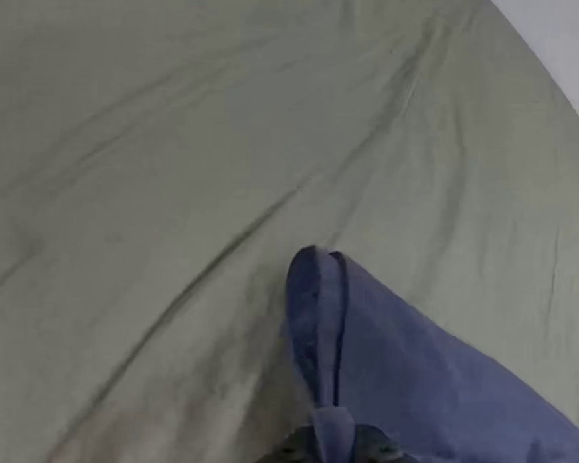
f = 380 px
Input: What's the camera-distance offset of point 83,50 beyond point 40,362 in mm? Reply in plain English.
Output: My estimate is 55 millimetres.
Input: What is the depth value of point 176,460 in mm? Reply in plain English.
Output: Its depth is about 120 millimetres.
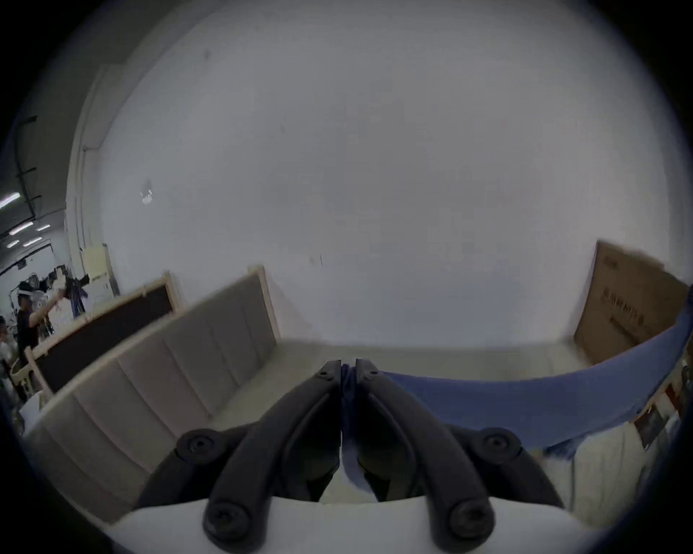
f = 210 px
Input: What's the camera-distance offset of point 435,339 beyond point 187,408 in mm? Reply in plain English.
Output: My estimate is 358 millimetres.
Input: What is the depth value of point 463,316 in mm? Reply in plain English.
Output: Its depth is about 701 millimetres.
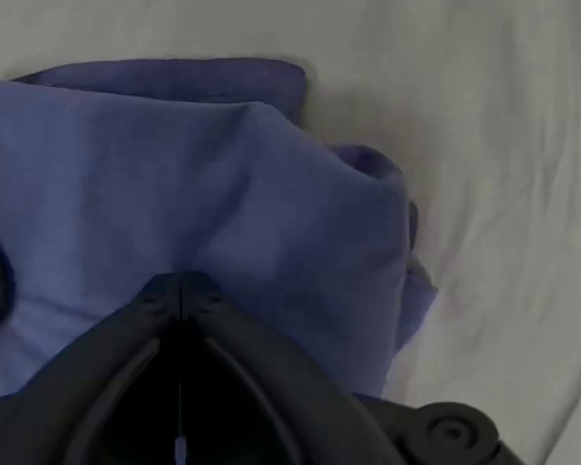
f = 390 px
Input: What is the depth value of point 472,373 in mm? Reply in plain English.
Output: Its depth is about 122 millimetres.
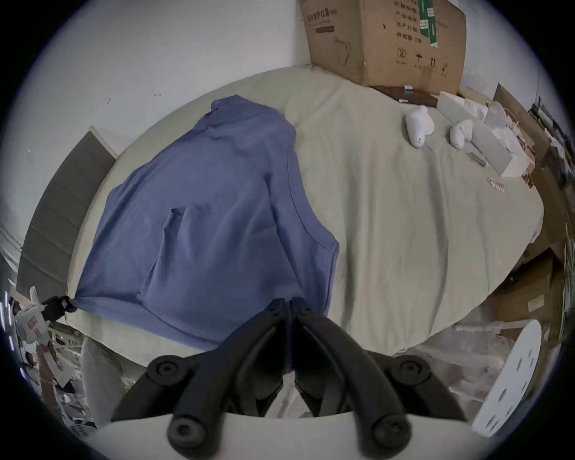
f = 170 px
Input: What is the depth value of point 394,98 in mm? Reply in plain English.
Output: Its depth is about 312 millimetres.
